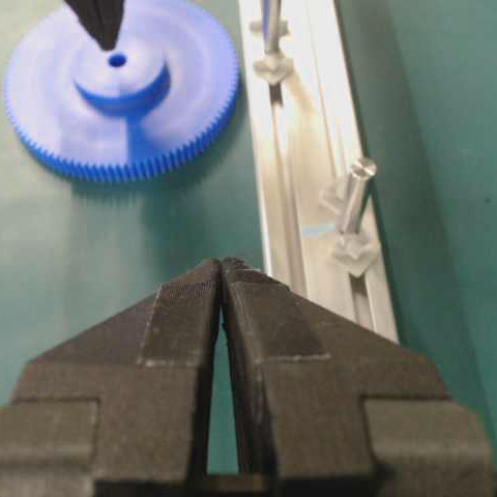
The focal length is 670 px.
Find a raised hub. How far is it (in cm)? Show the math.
Position in the image: (121, 72)
Edge pixels: (4, 90), (235, 90)
Apparent size = 235 - 4 = 231 px
Actual size ≈ 14.6 cm
Depth = focal length × actual size / apparent size = 670 × 14.6 / 231 = 42.3 cm
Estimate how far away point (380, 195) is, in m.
0.39
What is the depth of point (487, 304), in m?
0.35
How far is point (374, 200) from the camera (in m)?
0.39
